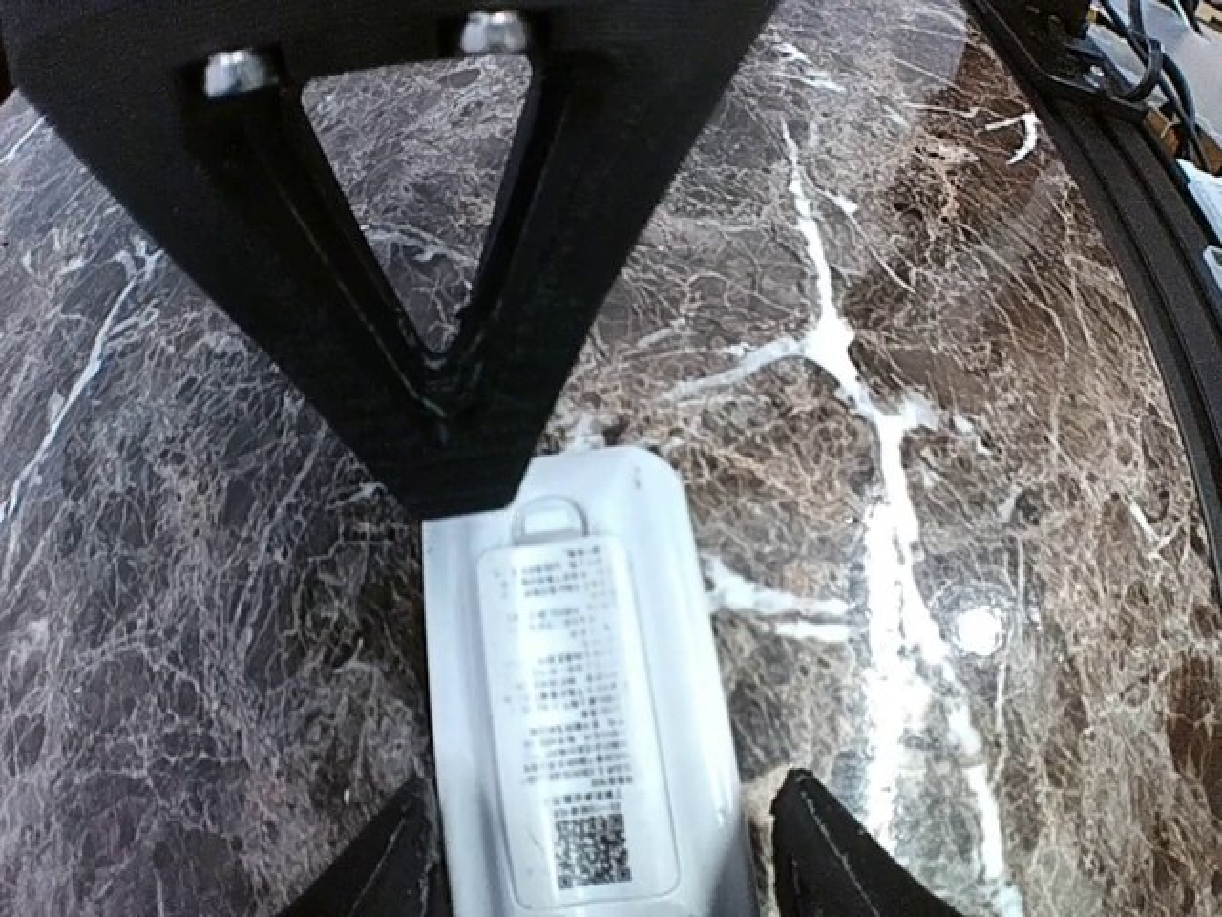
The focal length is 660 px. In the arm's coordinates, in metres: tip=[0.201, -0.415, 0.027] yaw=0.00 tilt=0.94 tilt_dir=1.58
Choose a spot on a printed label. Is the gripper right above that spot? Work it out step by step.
Printed label: pixel (558, 696)
Where the gripper would land: (610, 808)
Gap right in the picture ≈ -0.007 m
Gap up in the picture ≈ 0.017 m
Picture right, in the arm's axes = (cos(yaw), sin(yaw)) = (cos(0.00), sin(0.00)) = (1.000, 0.000)
Picture up, in the arm's axes = (-sin(yaw), cos(yaw)) = (0.000, 1.000)
Move = gap right * picture right + gap up * picture up = -0.007 * (1.000, 0.000) + 0.017 * (0.000, 1.000) = (-0.007, 0.017) m
Goal = tip + move = (0.201, -0.415) + (-0.007, 0.017) = (0.194, -0.398) m
Length of the move = sqrt((-0.007)^2 + 0.017^2) = 0.018 m
Lined up (within 0.02 m)? 0.018 < 0.02, so yes
